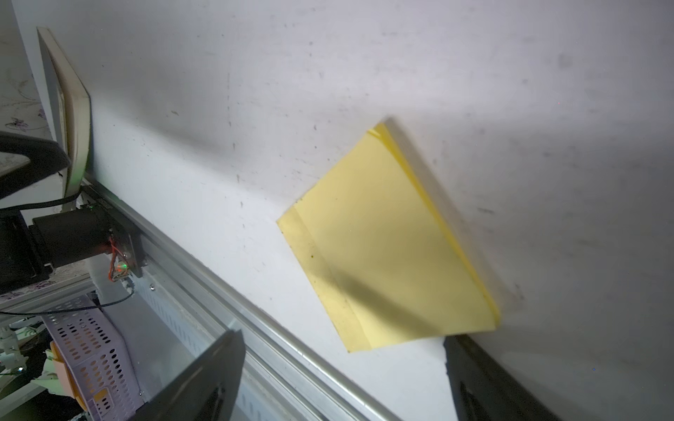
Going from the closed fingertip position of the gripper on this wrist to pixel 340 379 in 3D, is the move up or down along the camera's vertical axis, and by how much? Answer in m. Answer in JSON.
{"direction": "down", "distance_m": 0.043}

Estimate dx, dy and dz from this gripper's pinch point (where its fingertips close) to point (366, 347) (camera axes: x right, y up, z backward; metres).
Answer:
(0.014, -0.015, -0.025)

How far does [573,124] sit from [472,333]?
7.1cm

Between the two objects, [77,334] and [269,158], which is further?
[77,334]

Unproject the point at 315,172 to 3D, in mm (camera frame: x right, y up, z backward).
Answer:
(-11, 16, -109)

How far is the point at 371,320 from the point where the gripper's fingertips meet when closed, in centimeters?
2.4

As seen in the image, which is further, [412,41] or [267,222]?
[267,222]

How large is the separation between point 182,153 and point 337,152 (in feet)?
0.442

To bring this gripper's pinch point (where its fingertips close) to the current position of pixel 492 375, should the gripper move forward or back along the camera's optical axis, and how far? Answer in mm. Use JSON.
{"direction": "back", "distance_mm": 25}

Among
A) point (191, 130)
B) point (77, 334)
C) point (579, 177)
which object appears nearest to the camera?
point (579, 177)

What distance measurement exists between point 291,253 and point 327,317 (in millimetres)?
39

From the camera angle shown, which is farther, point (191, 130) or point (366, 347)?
point (191, 130)

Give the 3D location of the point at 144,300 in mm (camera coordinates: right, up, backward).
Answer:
(-276, -121, -335)

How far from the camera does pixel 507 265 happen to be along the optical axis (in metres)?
0.078

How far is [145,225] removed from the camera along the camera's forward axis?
25.9 centimetres

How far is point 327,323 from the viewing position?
13.4 centimetres

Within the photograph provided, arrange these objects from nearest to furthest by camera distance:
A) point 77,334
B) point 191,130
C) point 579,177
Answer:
point 579,177 < point 191,130 < point 77,334

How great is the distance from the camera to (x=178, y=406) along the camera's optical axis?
6.7 centimetres

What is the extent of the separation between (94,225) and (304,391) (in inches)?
13.35

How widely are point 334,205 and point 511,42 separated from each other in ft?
0.250

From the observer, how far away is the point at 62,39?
0.844 feet

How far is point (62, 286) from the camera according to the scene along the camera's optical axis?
1.799 feet

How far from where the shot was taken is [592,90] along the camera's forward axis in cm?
5.7

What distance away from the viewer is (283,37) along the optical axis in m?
0.100

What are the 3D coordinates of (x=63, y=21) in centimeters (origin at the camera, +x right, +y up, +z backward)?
(-28.3, 18.0, -24.2)

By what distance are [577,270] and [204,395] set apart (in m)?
0.122

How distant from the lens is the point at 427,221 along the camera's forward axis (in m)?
0.085
